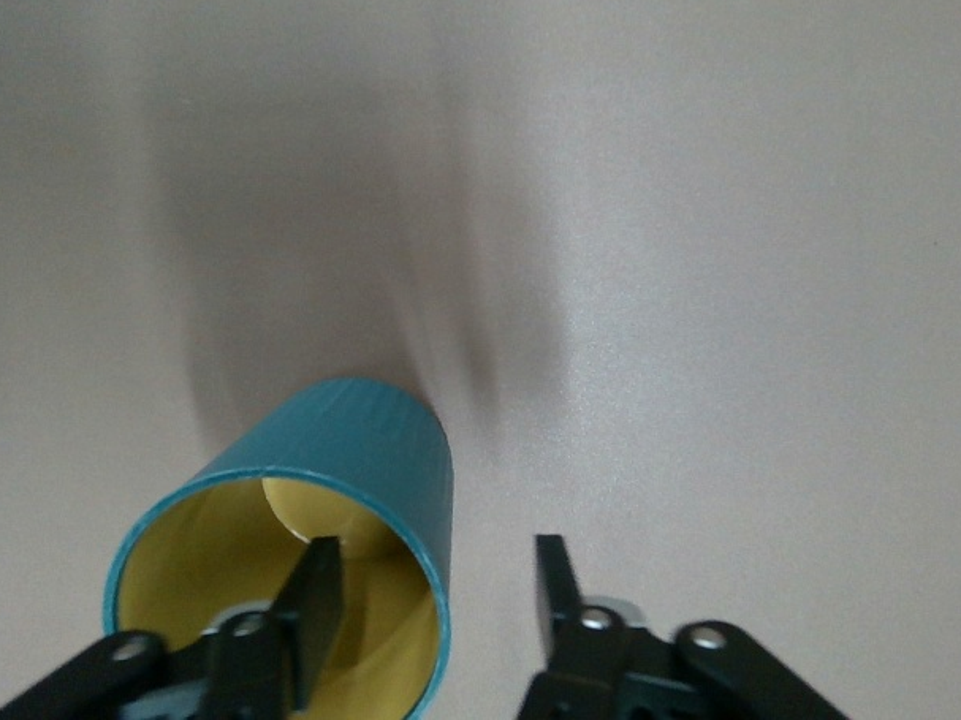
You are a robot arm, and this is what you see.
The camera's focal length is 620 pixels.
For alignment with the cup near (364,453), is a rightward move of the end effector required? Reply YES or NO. NO
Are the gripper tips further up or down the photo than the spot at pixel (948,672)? up
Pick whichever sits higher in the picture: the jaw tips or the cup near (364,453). the cup near (364,453)
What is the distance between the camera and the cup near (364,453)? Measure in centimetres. about 15.8 cm
